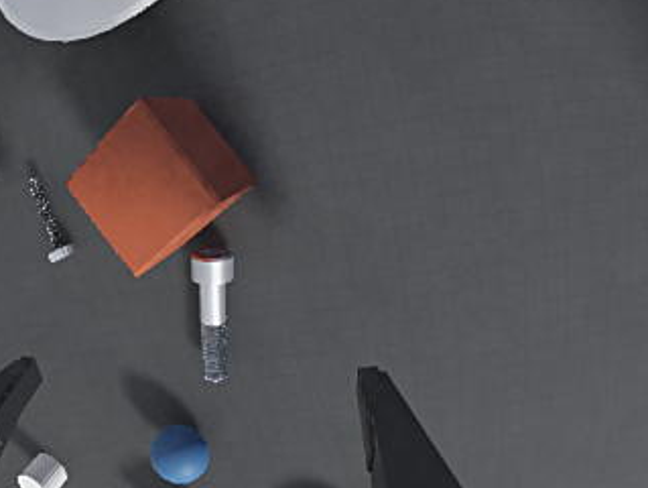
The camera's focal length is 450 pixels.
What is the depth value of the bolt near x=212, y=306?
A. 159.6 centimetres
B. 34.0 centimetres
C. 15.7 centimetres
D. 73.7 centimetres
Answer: C. 15.7 centimetres
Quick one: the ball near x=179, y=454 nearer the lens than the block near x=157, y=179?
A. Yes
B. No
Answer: B. No
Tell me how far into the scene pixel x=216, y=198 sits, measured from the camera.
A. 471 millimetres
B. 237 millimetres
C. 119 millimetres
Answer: C. 119 millimetres
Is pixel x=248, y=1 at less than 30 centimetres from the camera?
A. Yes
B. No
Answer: A. Yes
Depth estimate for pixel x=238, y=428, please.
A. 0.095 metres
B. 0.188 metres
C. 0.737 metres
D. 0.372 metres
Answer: B. 0.188 metres
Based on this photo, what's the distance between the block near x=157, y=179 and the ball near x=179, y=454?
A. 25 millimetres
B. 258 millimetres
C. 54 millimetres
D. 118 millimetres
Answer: D. 118 millimetres
